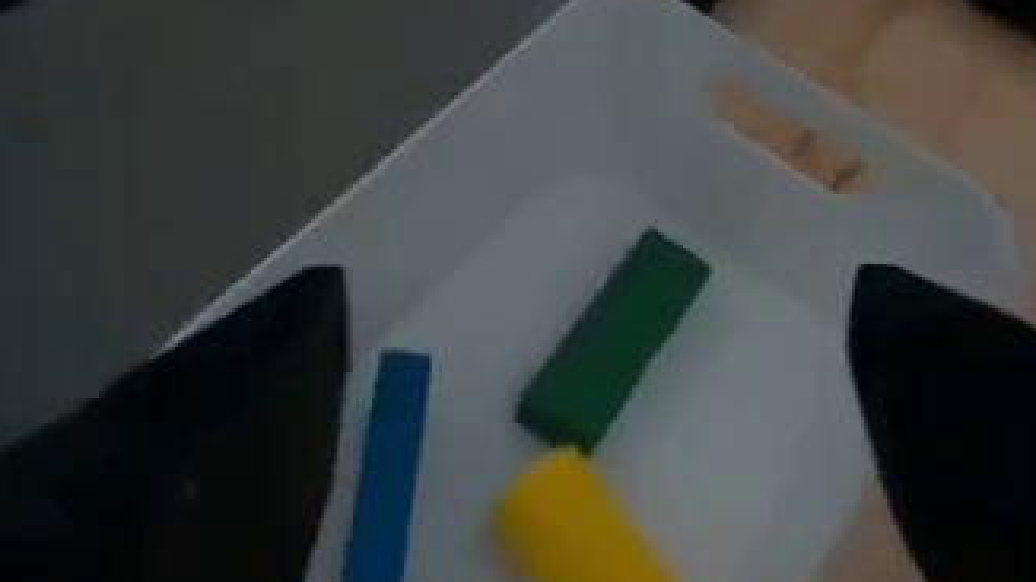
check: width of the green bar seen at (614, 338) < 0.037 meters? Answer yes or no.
yes
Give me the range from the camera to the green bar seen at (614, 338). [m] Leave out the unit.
0.307
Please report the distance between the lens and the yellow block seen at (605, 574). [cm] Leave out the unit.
24.8
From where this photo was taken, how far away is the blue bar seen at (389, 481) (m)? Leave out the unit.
0.265
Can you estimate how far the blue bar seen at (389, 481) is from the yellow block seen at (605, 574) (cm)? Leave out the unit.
5.9
